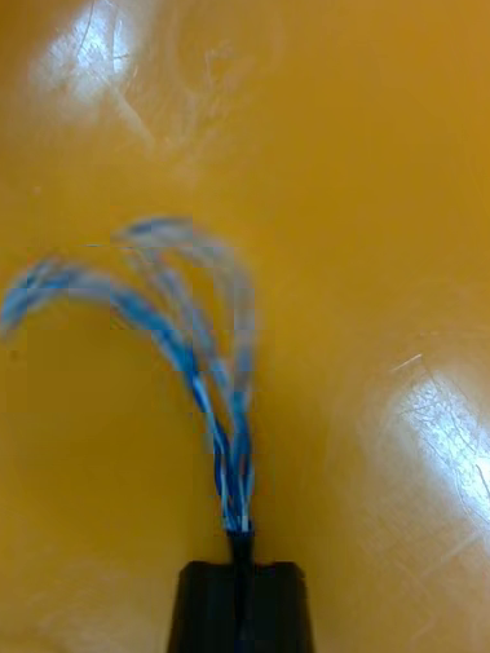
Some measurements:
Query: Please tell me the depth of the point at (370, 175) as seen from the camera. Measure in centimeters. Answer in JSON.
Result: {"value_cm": 10}
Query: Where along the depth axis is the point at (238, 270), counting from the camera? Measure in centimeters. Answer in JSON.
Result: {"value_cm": 10}
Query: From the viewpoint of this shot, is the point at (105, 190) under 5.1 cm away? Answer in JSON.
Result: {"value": false}
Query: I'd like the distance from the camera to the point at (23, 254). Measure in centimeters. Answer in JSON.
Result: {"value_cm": 9}
